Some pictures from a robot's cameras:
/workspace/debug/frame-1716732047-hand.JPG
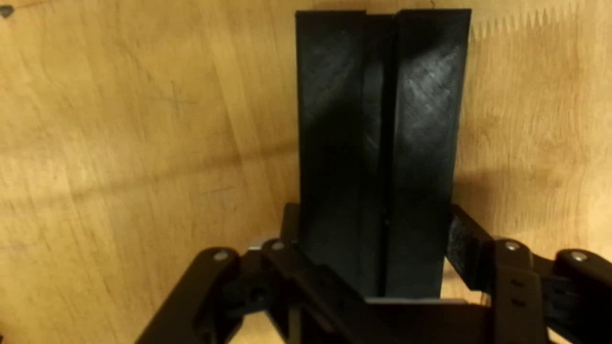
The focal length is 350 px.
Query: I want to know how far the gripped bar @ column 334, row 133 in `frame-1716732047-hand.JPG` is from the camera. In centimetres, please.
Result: 13.5 cm
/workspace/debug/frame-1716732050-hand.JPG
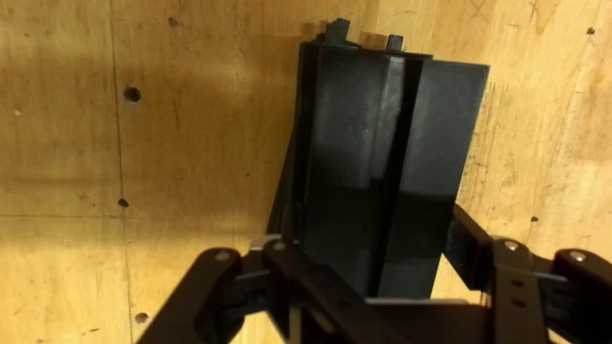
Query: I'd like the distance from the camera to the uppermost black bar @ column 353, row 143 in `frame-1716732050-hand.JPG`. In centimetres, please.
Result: 13.9 cm
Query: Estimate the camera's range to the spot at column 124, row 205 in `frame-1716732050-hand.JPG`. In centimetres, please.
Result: 23.0 cm
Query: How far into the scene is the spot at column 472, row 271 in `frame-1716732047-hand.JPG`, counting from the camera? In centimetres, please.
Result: 13.5 cm
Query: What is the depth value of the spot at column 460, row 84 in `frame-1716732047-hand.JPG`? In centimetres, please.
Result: 13.1 cm
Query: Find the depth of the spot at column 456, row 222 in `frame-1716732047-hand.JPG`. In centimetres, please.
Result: 14.7 cm
